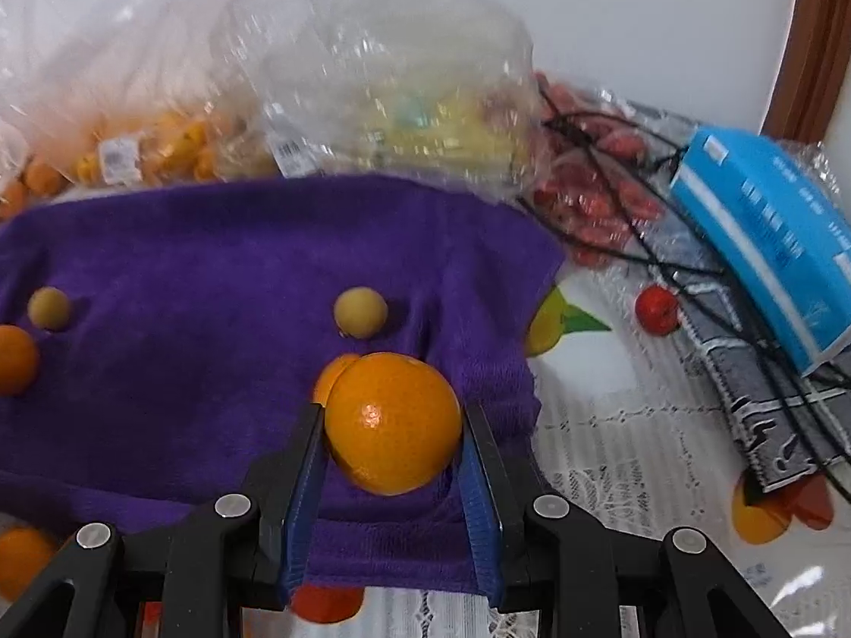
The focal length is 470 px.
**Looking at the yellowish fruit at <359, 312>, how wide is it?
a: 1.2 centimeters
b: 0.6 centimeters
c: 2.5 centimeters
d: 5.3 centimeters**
c

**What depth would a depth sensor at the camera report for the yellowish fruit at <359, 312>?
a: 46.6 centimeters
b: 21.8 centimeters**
b

